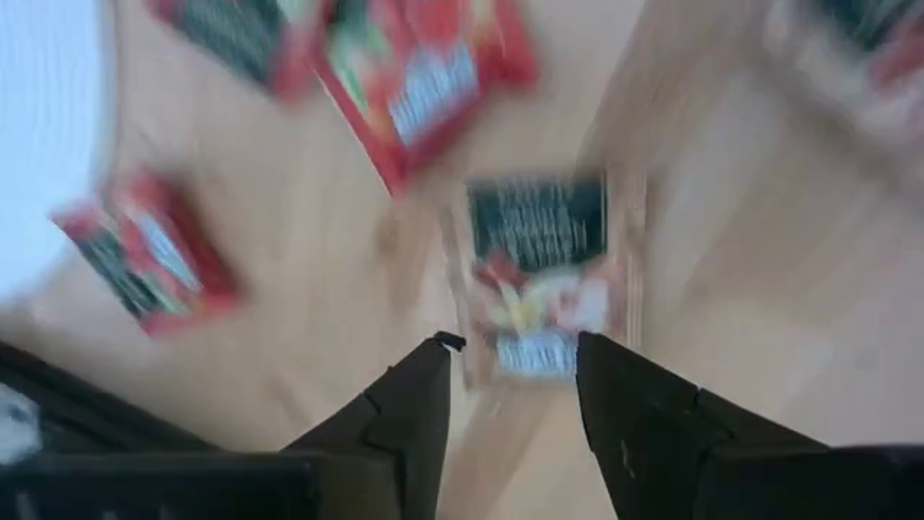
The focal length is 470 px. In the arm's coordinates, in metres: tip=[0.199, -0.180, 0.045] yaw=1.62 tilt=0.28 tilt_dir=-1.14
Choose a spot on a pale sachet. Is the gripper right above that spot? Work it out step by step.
Pale sachet: pixel (537, 289)
Going straight down, the gripper lands at: (537, 256)
Gap right in the image ~ 0.001 m
Gap up in the image ~ -0.012 m
Image right, in the arm's axes = (cos(yaw), sin(yaw)) = (cos(1.62), sin(1.62)) = (-0.049, 0.999)
Image up, in the arm's axes = (-sin(yaw), cos(yaw)) = (-0.999, -0.049)
Move = gap right * image right + gap up * image up = 0.001 * (-0.049, 0.999) + (-0.012) * (-0.999, -0.049) = (0.012, 0.002) m
Goal = tip + move = (0.199, -0.180) + (0.012, 0.002) = (0.211, -0.178) m
Length of the move = sqrt(0.012**2 + 0.002**2) = 0.012 m
Lined up (within 0.02 m)? 0.012 < 0.02, so yes
